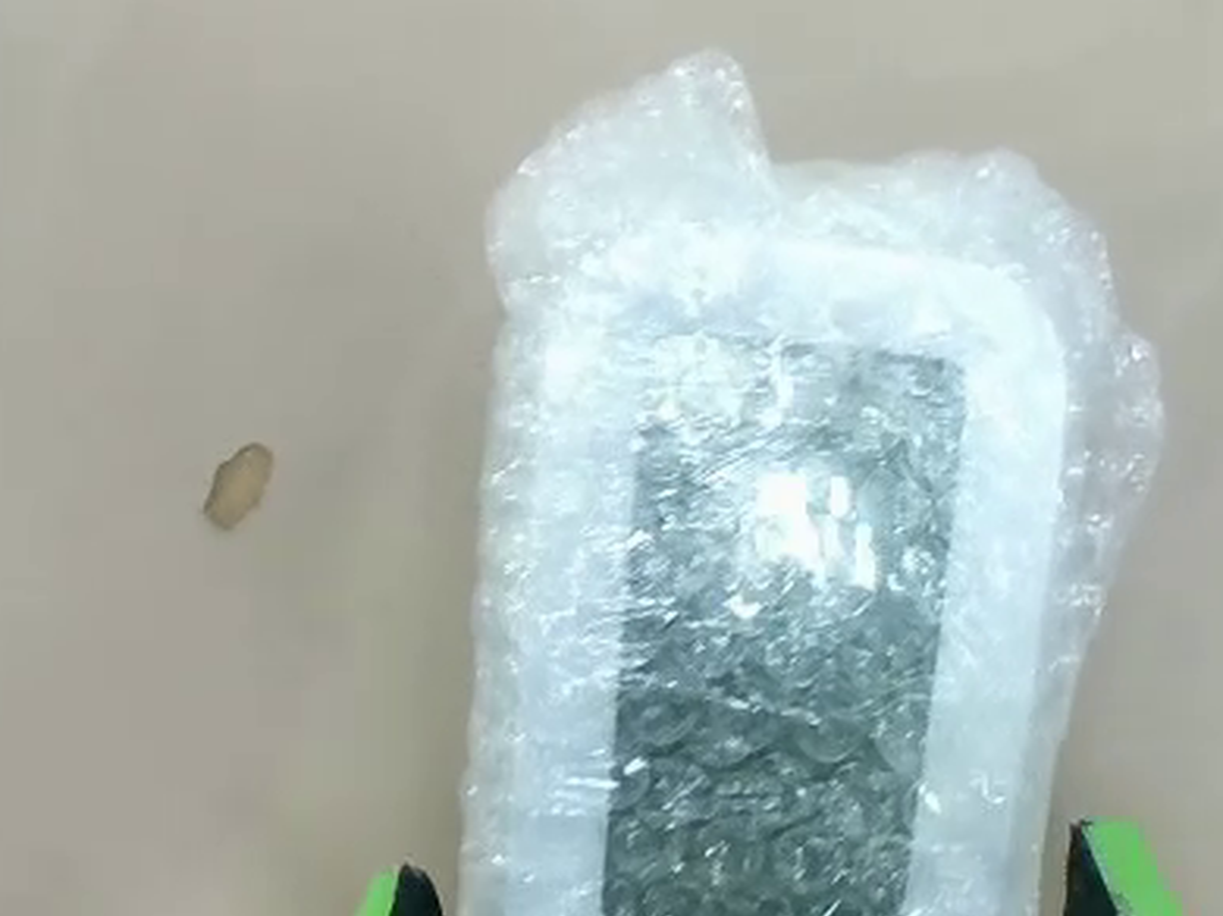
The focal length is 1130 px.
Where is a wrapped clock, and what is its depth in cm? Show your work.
Position in the image: (788, 729)
Endpoints: (479, 639), (1074, 668)
Apparent span = sqrt((1074 - 479)^2 + (668 - 639)^2) = 596 px
True span ≈ 7.9 cm
Distance = focal length * true span / apparent span = 1130 * 7.9 / 596 = 15.0 cm
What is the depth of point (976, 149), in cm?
18.7
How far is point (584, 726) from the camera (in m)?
0.143
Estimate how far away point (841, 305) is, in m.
0.139
